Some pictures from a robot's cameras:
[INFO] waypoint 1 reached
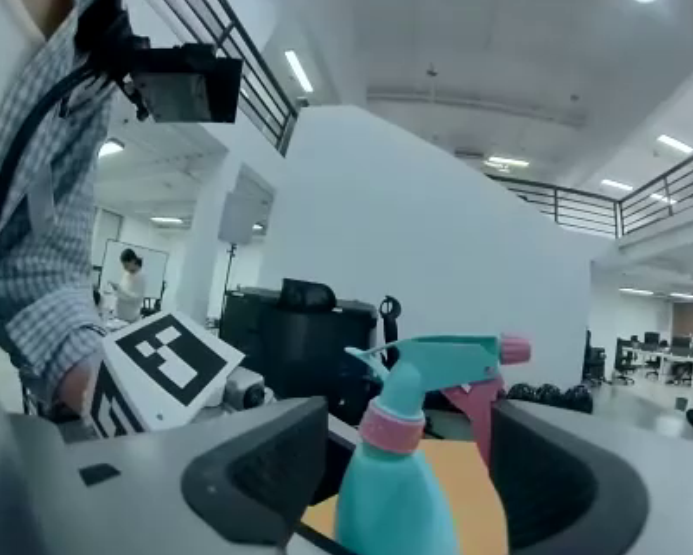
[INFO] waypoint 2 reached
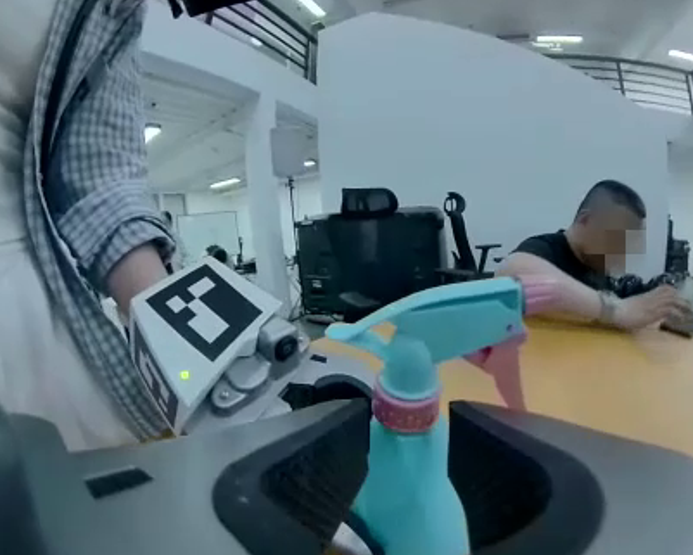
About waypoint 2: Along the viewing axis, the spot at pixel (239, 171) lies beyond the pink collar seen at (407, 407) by four hundred twelve centimetres.
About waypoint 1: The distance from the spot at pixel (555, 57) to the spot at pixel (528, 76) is fifty-three centimetres.
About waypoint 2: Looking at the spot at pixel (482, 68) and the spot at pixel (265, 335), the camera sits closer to the spot at pixel (265, 335).
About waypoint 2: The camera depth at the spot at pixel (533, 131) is one hundred seventy-four centimetres.
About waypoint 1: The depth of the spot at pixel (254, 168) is two hundred ninety-two centimetres.
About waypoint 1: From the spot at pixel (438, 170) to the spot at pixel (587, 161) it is three hundred eighty-five centimetres.
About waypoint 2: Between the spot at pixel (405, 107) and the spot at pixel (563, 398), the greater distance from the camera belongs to the spot at pixel (405, 107).
